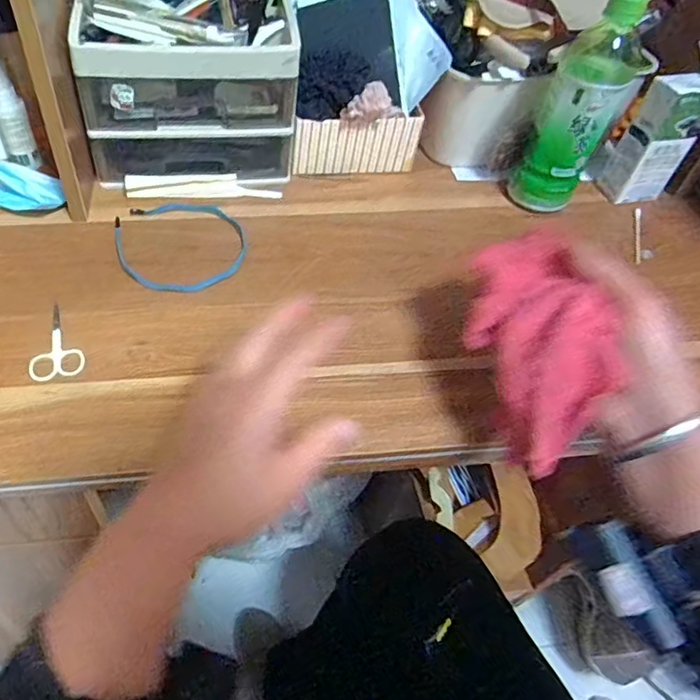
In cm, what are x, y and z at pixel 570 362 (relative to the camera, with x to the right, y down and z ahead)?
(13.1, 0.6, 36.8)

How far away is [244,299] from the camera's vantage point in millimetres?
496

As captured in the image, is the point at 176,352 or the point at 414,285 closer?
the point at 176,352

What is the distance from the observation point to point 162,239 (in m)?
0.523

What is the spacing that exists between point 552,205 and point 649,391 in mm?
335

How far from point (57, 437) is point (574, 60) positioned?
589 mm

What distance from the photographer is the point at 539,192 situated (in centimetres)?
62.9

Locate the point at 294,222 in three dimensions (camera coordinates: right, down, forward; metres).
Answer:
(-0.062, -0.136, 0.578)

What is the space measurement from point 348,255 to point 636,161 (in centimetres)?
33.0

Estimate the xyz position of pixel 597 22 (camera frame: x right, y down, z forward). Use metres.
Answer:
(0.217, -0.297, 0.526)

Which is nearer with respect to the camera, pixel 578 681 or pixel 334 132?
pixel 334 132

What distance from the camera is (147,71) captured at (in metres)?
0.498

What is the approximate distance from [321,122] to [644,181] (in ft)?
1.189

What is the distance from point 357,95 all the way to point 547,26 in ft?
0.626

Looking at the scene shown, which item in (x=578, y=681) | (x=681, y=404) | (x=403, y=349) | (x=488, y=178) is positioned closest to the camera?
(x=681, y=404)

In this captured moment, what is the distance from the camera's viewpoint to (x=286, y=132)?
22.87 inches

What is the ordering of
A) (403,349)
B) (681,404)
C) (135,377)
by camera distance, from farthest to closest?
(403,349), (135,377), (681,404)

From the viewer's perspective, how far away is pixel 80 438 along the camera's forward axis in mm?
389

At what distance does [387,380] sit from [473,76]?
363 mm

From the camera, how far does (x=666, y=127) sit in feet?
1.996

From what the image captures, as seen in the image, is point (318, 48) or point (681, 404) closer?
point (681, 404)

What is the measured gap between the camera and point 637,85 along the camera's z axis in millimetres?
666

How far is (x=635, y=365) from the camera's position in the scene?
0.363m
